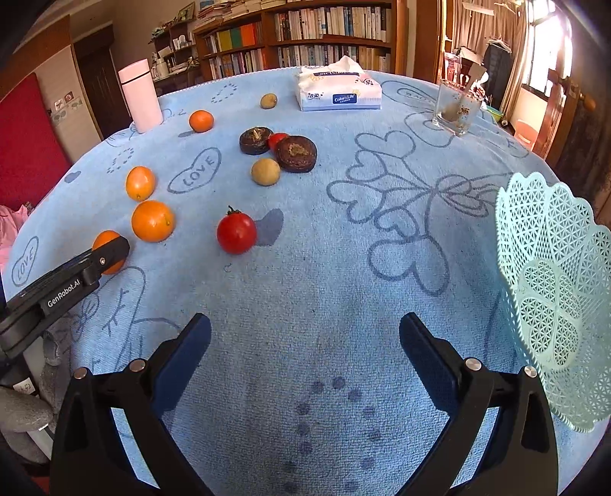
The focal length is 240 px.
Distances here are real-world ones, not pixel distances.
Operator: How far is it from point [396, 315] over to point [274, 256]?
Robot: 9 cm
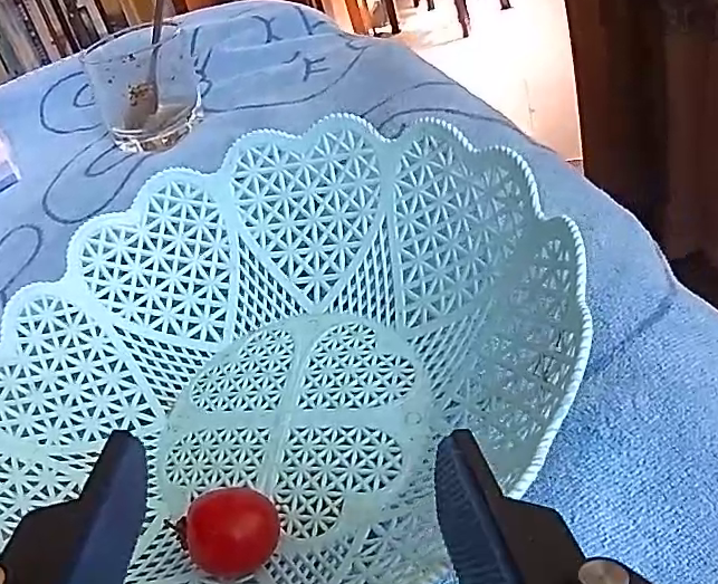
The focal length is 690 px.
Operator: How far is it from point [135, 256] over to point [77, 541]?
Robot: 21 cm
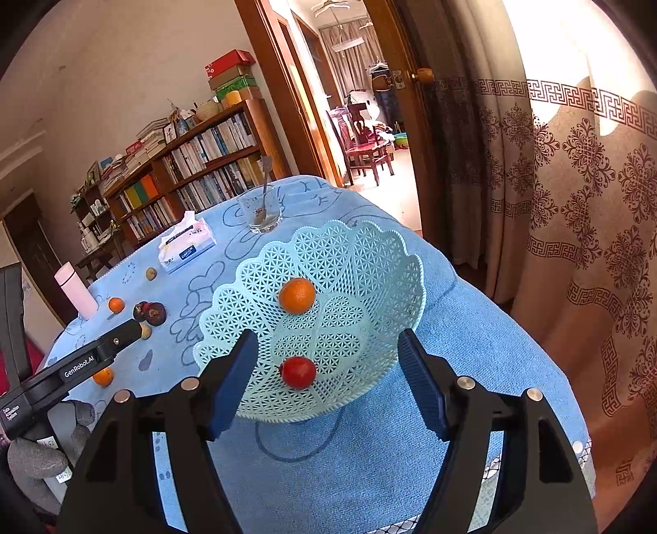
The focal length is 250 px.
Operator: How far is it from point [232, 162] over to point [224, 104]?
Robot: 35 cm
